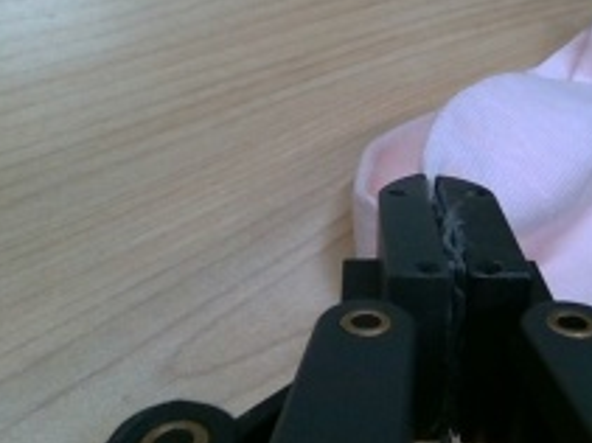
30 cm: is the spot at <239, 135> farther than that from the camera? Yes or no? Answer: No.
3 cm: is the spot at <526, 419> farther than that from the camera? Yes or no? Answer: Yes.
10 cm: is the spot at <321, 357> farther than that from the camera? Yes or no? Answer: No.
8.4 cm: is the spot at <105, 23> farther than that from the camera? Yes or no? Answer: Yes.
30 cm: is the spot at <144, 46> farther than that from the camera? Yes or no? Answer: No.
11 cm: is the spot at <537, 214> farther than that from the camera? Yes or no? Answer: Yes.
